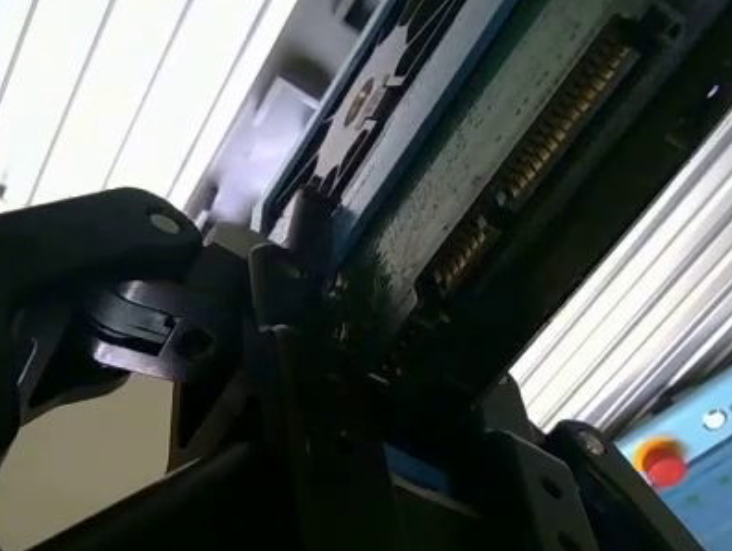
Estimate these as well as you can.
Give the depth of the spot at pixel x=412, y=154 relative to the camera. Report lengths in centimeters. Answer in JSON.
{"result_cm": 12.6}
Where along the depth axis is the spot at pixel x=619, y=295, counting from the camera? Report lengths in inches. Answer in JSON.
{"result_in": 20.9}
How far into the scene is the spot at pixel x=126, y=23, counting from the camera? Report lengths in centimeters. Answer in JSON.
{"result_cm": 44.5}
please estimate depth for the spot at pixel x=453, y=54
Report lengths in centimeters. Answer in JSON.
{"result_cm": 12.5}
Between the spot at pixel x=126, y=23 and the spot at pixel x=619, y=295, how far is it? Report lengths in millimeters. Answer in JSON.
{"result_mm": 377}
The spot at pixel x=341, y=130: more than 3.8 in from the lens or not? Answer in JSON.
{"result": true}
